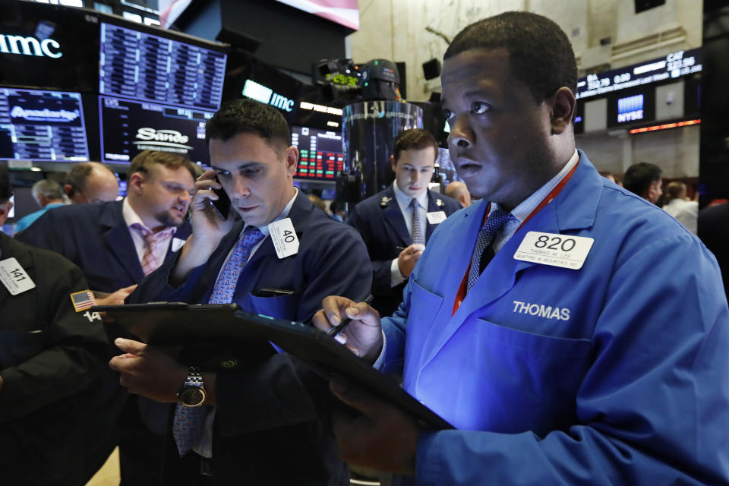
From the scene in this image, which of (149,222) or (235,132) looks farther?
(149,222)

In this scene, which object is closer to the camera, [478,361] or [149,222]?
[478,361]

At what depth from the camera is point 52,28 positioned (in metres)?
3.56

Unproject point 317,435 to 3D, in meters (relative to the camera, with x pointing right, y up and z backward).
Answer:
(-0.10, -0.41, -0.92)

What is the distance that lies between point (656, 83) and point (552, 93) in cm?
1000

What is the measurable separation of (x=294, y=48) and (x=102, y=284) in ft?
17.5

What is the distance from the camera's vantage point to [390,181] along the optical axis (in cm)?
353

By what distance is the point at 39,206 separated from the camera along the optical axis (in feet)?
13.3

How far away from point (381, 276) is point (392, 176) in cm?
123

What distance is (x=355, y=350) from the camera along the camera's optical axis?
1.13 meters

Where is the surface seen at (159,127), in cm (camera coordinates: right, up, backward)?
(-205, 115, -430)

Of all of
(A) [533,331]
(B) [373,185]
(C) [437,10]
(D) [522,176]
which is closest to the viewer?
(A) [533,331]

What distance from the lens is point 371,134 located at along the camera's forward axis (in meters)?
3.54

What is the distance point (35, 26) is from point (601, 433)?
464 centimetres

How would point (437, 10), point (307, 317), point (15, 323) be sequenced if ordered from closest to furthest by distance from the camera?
1. point (307, 317)
2. point (15, 323)
3. point (437, 10)

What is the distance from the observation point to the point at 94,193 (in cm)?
344

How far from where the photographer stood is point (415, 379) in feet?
3.41

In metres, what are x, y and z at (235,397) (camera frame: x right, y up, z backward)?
(-0.30, -0.35, -0.99)

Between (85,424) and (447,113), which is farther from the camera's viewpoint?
(85,424)

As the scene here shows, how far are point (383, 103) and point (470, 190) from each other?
2.68 metres

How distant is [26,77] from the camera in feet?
11.7

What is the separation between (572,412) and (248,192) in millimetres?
1227

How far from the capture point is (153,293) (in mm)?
1688
